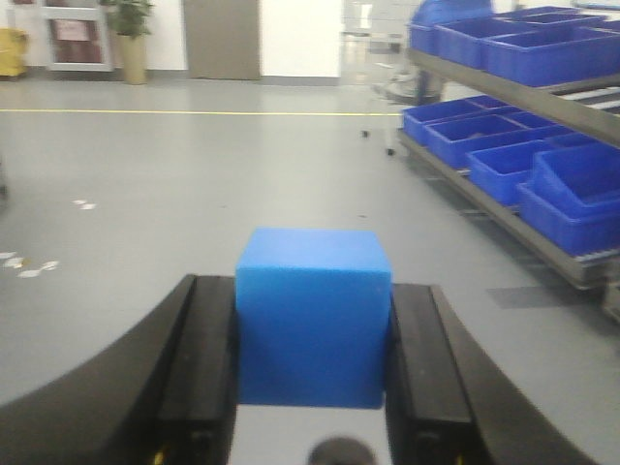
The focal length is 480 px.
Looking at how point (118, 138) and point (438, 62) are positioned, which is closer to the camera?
point (438, 62)

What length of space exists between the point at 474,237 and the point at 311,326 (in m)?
2.295

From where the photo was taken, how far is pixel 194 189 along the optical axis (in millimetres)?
2648

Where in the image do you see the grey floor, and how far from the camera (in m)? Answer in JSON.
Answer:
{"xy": [194, 173], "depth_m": 2.862}

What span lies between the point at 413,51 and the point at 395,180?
79.6cm

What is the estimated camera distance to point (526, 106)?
1872 mm

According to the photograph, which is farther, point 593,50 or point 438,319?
point 593,50

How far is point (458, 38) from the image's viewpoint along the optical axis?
93.77 inches

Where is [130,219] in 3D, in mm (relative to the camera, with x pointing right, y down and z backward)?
(-799, 49, -2299)

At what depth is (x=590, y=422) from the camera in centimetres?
130.1

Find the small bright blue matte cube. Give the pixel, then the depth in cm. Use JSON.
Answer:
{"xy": [312, 314], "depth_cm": 11.0}

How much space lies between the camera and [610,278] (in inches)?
66.34

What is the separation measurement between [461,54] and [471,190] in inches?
26.59

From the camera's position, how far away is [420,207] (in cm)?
254.1

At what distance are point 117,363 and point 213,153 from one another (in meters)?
3.193

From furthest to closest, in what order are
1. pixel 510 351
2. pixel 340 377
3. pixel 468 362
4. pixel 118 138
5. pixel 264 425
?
pixel 118 138
pixel 510 351
pixel 264 425
pixel 340 377
pixel 468 362

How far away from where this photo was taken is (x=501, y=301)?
1.806m

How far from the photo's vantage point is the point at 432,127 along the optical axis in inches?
110.71

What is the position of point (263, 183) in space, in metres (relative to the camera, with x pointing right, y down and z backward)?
(-0.194, -0.149, -2.761)
